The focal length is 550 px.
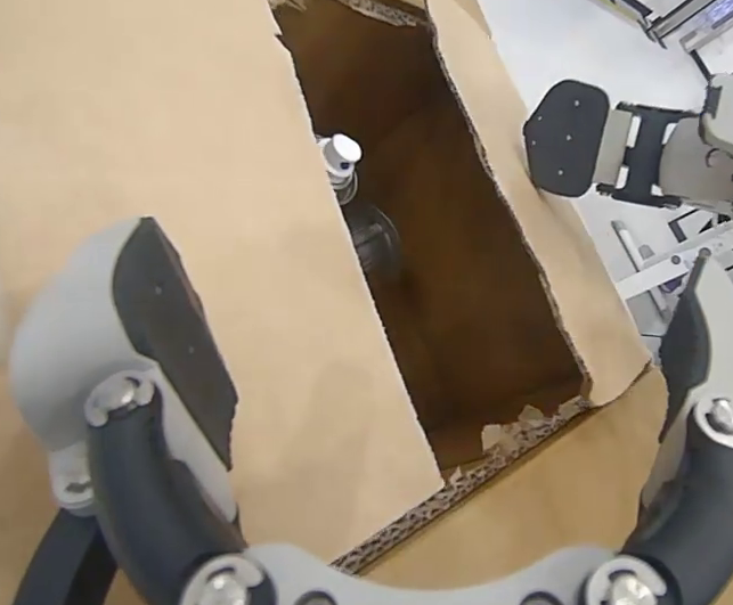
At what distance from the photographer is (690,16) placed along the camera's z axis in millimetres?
5101

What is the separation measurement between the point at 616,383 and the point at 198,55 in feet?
0.800

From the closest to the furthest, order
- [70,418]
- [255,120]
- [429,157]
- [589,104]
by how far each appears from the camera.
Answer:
[70,418] → [255,120] → [589,104] → [429,157]

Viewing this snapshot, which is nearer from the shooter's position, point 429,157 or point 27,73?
point 27,73

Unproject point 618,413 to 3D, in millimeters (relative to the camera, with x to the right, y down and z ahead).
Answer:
(127, 57, 270)

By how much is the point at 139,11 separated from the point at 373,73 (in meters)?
0.195

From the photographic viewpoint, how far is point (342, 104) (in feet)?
1.226

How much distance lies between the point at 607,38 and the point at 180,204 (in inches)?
180.84

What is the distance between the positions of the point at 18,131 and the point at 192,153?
4.8cm

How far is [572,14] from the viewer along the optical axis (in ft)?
11.264

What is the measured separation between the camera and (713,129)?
156 mm

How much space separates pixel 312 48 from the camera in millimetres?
307

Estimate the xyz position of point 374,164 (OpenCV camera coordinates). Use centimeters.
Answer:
(0.7, -11.6, 45.4)

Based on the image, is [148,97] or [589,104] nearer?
[148,97]

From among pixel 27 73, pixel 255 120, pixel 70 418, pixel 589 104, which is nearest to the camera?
pixel 70 418

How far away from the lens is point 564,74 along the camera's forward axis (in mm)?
2865

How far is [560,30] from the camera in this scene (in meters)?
3.124

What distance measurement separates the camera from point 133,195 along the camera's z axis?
0.162m

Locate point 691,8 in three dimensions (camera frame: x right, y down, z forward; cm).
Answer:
(337.6, -305.8, 499.3)

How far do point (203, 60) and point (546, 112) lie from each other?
0.165m

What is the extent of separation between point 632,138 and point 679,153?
25mm

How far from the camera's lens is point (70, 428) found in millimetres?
86

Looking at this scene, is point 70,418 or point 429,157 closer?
point 70,418
